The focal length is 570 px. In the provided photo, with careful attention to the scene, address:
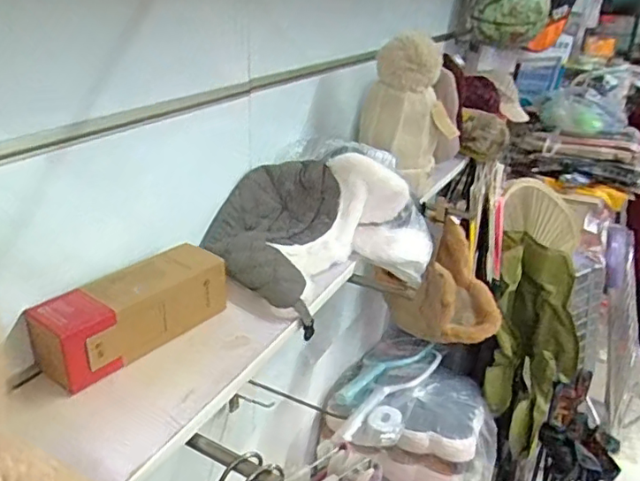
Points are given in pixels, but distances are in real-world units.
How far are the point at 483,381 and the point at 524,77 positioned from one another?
103.3cm

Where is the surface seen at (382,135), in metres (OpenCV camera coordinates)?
(0.126, -0.212, 1.154)

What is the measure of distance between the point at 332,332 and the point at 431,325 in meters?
0.643

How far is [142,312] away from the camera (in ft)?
2.122

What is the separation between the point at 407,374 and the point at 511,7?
1096mm

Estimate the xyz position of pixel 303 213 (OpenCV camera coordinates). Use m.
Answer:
(-0.027, -0.044, 0.932)

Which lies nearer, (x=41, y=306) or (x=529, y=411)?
(x=41, y=306)

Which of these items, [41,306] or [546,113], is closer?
[41,306]

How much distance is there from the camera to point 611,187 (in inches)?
74.26

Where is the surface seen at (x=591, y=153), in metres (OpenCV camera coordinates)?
(0.892, -0.286, 1.875)

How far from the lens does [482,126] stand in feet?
4.635

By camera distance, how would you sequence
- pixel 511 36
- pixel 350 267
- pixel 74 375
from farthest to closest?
pixel 511 36, pixel 350 267, pixel 74 375

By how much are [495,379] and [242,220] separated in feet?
3.686

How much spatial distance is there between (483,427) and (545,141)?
0.937 m

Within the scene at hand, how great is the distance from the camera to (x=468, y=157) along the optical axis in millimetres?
1379

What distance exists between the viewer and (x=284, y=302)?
746 millimetres

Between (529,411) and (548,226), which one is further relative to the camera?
(548,226)

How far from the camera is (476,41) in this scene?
71.85 inches

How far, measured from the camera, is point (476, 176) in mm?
1421

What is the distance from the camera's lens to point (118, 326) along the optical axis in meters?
0.622

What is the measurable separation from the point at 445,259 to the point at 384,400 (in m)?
0.572

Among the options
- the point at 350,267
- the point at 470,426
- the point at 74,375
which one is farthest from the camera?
the point at 470,426

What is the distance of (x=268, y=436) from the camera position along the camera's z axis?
1.415 metres
